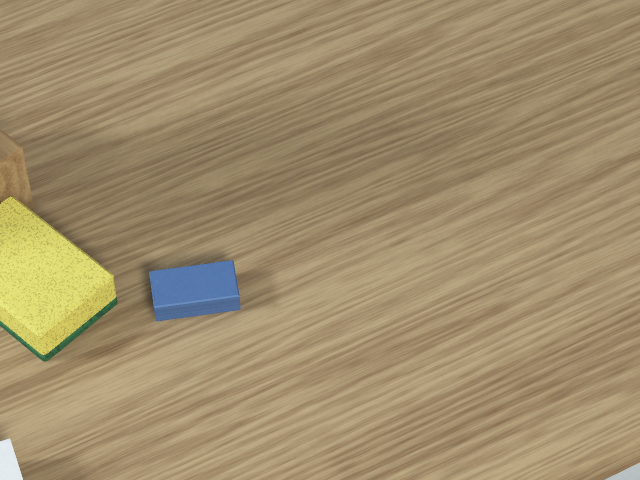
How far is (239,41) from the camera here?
129.4cm

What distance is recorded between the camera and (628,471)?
1.925 m

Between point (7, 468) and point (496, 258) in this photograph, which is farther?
point (496, 258)

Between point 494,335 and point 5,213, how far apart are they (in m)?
0.304

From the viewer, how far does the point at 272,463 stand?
109.1 centimetres

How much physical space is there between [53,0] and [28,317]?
0.950ft

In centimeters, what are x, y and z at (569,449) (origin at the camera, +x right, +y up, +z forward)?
(14.2, -11.9, 109.5)

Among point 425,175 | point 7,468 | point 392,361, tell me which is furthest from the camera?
point 425,175

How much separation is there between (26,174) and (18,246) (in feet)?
0.174

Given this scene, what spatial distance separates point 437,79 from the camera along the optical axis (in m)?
1.272

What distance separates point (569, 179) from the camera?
3.996ft

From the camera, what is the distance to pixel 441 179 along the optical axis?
1219mm

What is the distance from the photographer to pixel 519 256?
3.873 ft

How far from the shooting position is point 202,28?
4.272 ft

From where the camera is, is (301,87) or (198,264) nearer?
(198,264)

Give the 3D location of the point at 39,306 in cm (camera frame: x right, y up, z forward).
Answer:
(-16.4, -3.9, 112.4)
